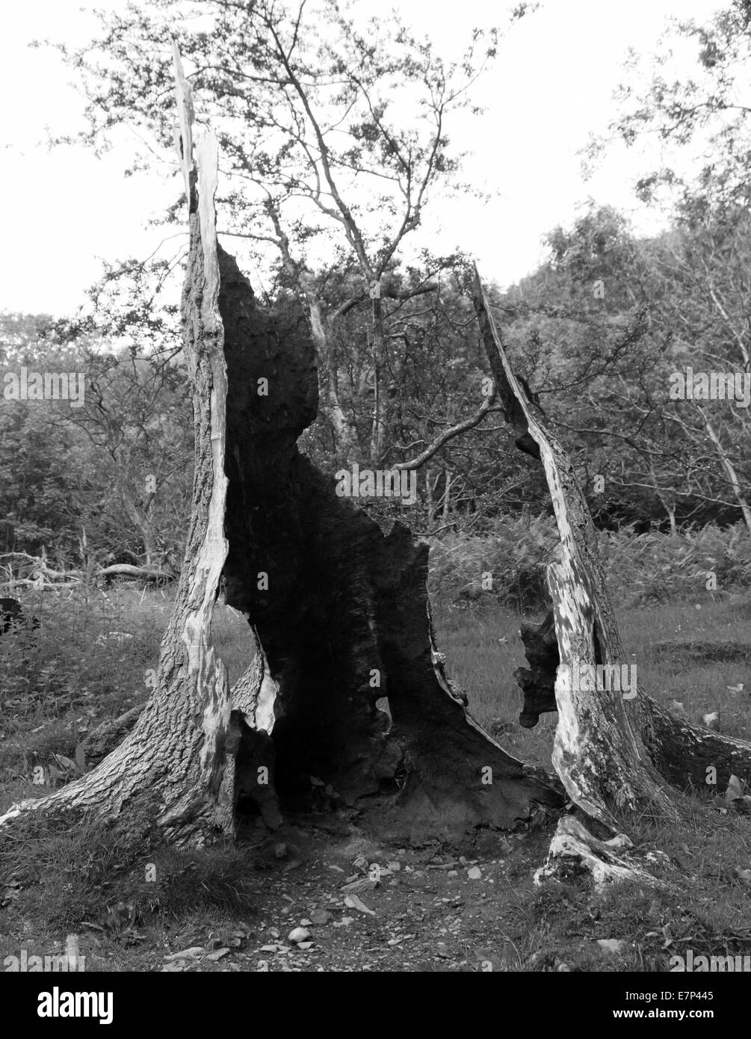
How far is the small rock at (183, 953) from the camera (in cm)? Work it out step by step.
Edges: (166, 955), (204, 952)
True span ~ 15.3 cm
Span in pixels = sqrt((204 - 166)**2 + (955 - 952)**2) = 38 px
Focal length ~ 890 px
Depth = focal length * true span / span in pixels = 890 * 15.3 / 38 = 358.3 cm
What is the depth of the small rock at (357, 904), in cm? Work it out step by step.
Edges: (347, 894), (372, 916)
True span ~ 15.4 cm
Span in pixels = sqrt((372 - 347)**2 + (916 - 894)**2) = 33 px
Depth = focal length * true span / span in pixels = 890 * 15.4 / 33 = 415.3 cm
